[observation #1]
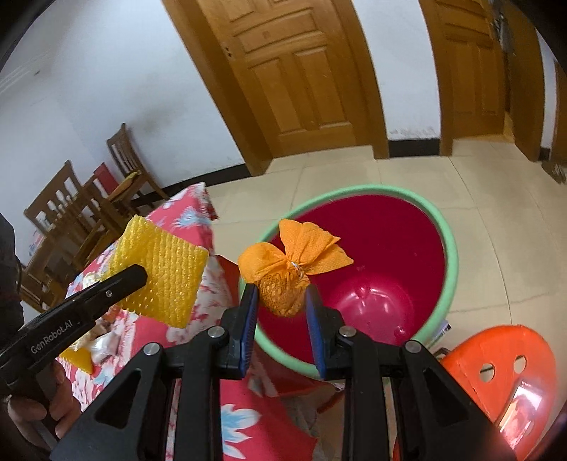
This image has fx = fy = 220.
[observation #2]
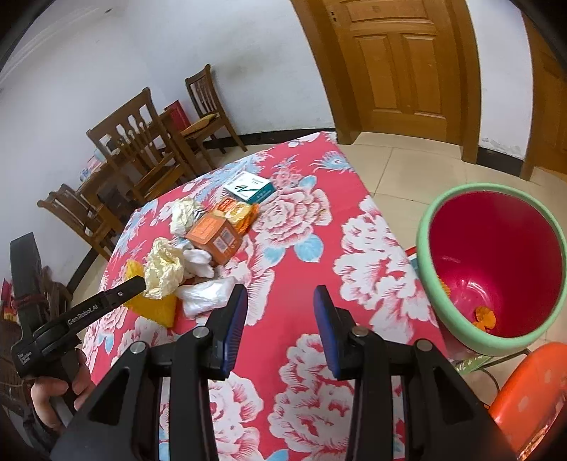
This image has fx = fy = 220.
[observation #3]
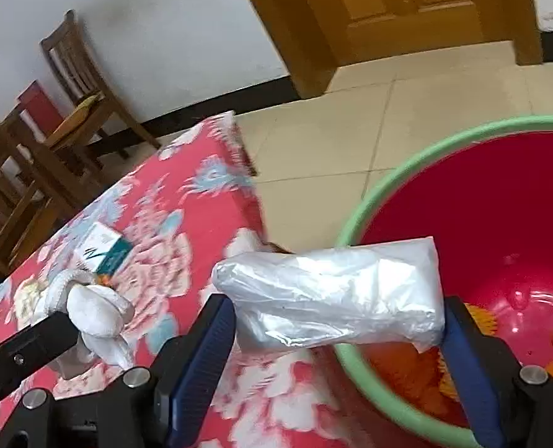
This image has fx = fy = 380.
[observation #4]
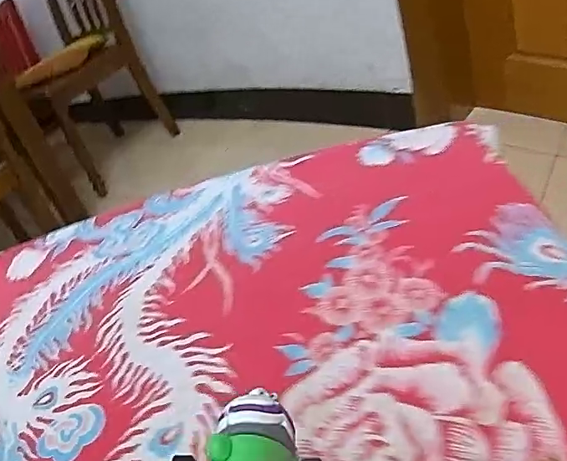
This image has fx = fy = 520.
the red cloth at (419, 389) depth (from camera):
0.2 m
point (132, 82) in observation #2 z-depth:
1.6 m
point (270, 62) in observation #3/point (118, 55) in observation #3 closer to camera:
point (270, 62) in observation #3
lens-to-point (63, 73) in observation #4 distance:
1.5 m
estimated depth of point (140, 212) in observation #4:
0.4 m
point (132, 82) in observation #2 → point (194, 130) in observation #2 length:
1.4 m
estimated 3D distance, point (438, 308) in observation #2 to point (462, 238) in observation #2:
0.2 m
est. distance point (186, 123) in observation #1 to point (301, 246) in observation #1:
1.6 m
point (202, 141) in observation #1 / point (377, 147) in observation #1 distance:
1.2 m
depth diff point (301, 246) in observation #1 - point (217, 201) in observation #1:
-1.4 m
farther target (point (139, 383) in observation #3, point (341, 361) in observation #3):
point (341, 361) in observation #3
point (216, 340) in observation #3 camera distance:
0.1 m
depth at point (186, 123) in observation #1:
1.3 m
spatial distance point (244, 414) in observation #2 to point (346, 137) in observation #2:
1.6 m
